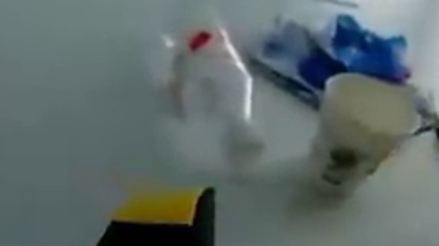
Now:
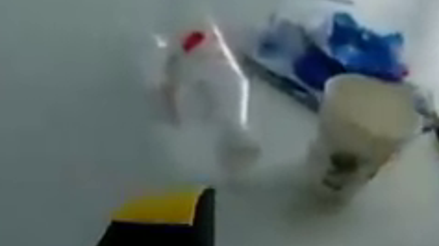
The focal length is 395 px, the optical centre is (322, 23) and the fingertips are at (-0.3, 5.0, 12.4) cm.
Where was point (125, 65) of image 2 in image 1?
[132, 65]
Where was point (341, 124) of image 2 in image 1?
[342, 121]
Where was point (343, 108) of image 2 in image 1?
[344, 106]
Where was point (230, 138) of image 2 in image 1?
[235, 133]
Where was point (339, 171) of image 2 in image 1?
[339, 166]
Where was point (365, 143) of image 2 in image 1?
[365, 139]
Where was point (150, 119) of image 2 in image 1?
[157, 113]
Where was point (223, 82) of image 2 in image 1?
[228, 80]
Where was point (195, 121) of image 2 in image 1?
[201, 115]
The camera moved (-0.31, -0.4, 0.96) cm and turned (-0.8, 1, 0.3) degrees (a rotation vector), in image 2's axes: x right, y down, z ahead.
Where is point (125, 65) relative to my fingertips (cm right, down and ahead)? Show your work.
Same point in image 1: (132, 65)
Lens distortion: too large to triangulate
Depth ≈ 31.7 cm
Right of the camera ≈ -17.5 cm
Down from the camera ≈ 3.7 cm
Offset = (right, down, depth) − fingertips = (-17.5, 3.7, 31.7) − (-0.3, 5.0, 12.4) = (-17.2, -1.3, 19.3) cm
Between the fingers? no
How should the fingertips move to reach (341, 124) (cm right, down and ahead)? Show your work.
Same point in image 1: (342, 121)
Lens distortion: small
With the camera's turn undone = (342, 121) rotated by (0.8, -1, -0.3) degrees = (336, 115)
Shift in y = 115 − 124 = -9 px, too small to triangulate
Depth ≈ 25.2 cm
Right of the camera ≈ 1.2 cm
Down from the camera ≈ 6.6 cm
Offset = (right, down, depth) − fingertips = (1.2, 6.6, 25.2) − (-0.3, 5.0, 12.4) = (1.5, 1.6, 12.8) cm
Between the fingers? no
